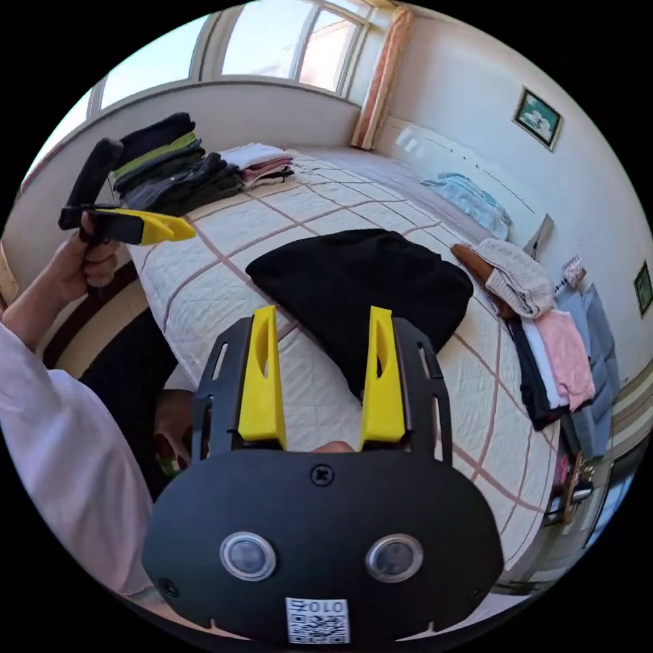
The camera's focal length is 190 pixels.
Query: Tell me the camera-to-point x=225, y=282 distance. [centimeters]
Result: About 28.7 centimeters.
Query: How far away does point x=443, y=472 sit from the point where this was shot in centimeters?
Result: About 4.3 centimeters.
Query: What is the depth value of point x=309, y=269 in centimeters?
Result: About 29.6 centimeters.
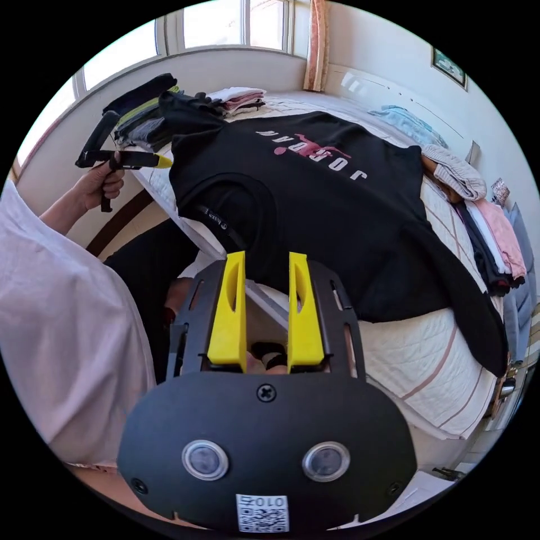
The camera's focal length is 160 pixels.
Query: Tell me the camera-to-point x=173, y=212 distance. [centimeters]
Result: About 32.3 centimeters.
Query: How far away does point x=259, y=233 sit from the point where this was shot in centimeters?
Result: About 21.0 centimeters.
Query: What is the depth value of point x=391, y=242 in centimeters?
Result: About 18.2 centimeters.
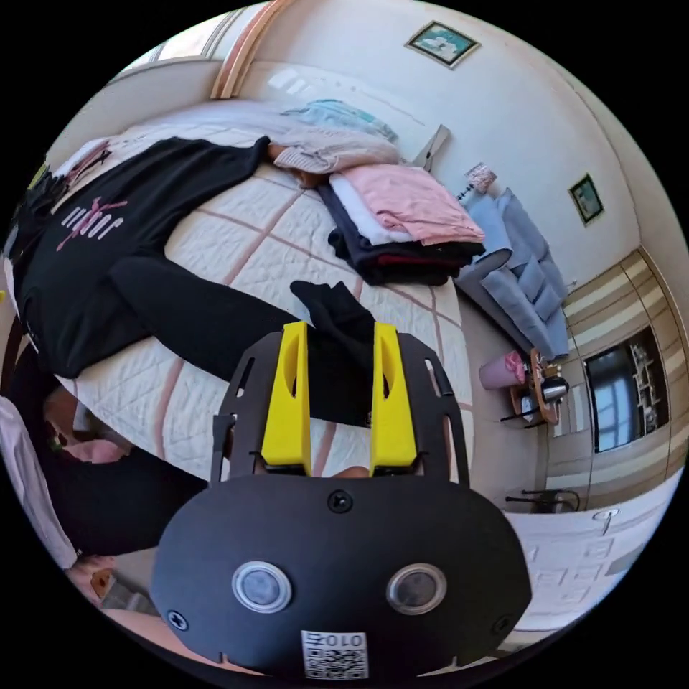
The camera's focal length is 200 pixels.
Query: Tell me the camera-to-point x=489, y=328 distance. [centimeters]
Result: About 195.1 centimeters.
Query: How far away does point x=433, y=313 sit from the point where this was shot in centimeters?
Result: About 43.8 centimeters.
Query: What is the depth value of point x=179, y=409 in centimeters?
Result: About 18.9 centimeters.
